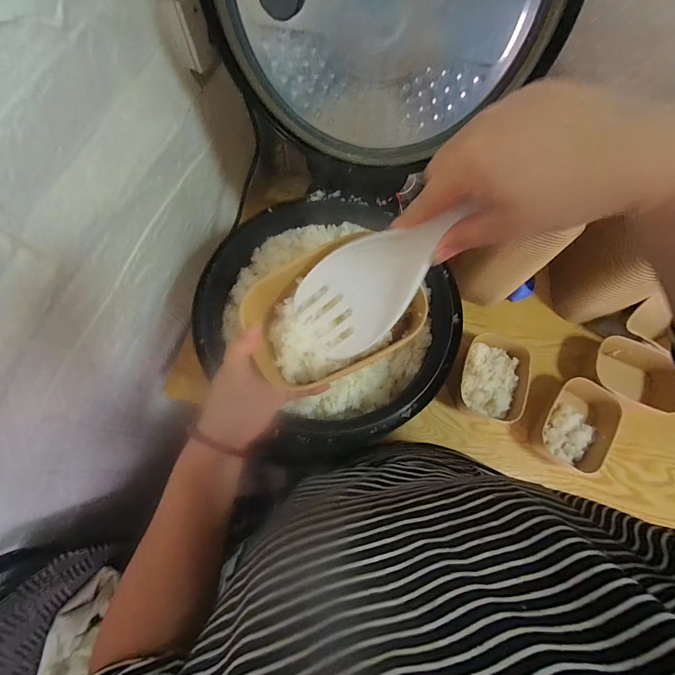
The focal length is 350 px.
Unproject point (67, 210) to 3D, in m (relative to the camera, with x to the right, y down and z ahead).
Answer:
(-0.319, -0.150, 0.409)

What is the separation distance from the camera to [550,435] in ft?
2.199

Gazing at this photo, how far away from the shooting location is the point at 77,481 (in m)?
0.594

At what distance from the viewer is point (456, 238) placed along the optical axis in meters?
0.240

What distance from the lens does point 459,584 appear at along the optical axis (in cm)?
23.0

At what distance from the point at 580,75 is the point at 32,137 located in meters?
0.665

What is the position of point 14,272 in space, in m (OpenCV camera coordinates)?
(-0.350, -0.070, 0.375)

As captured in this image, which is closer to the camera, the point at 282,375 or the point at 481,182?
the point at 481,182

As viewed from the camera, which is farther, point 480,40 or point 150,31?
point 150,31

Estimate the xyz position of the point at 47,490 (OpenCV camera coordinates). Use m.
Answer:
(-0.449, 0.237, 0.535)

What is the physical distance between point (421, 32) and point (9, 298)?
52.9 centimetres

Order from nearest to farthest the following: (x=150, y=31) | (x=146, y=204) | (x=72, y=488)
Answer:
(x=150, y=31) < (x=146, y=204) < (x=72, y=488)

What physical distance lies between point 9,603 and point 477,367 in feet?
2.749

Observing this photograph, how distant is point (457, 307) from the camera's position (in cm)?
49.0

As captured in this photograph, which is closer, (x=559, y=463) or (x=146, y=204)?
(x=146, y=204)

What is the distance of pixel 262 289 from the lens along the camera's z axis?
333mm

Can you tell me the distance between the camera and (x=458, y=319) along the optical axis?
486 millimetres

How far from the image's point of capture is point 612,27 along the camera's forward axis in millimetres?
425

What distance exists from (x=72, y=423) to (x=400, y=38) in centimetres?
68.2

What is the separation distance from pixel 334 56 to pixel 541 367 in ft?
2.255

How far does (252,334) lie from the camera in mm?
311

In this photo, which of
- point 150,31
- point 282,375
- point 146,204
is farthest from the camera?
point 146,204

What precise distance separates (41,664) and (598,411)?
3.669 feet
